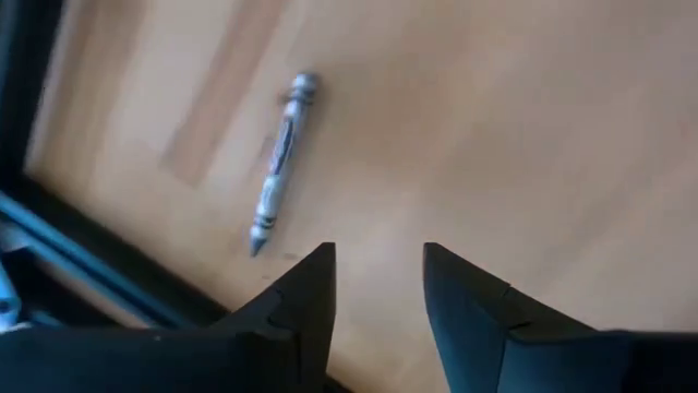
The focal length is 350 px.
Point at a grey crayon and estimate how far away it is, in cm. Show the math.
Pixel: (280, 163)
Opposite edges: (251, 254), (307, 74)
Size in pixels = √((307 - 251)² + (254 - 74)²) = 189 px
Physical size ≈ 9.1 cm
Depth = focal length × physical size / size in pixels = 350 × 9.1 / 189 = 16.9 cm
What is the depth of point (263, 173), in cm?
16.6
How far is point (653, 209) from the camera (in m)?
0.139
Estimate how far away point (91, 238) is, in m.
0.186
